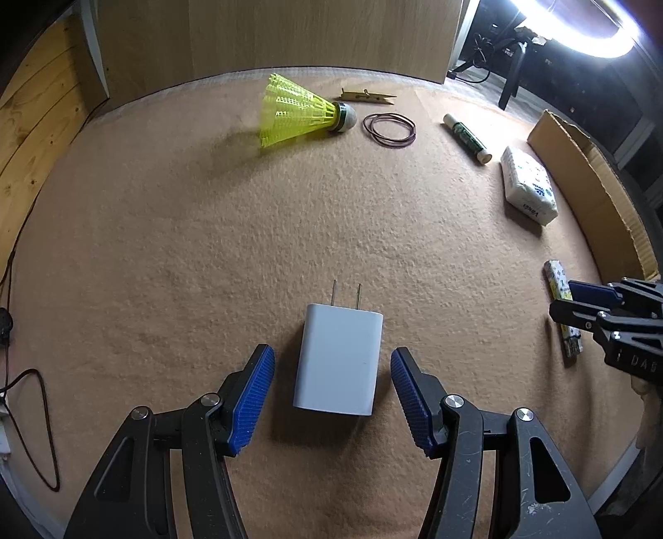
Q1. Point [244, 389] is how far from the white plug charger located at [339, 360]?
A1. Roughly 4.1 cm in a straight line.

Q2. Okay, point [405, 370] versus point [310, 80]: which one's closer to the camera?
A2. It looks like point [405, 370] is nearer.

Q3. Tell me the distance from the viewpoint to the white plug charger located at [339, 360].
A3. Roughly 10.3 cm.

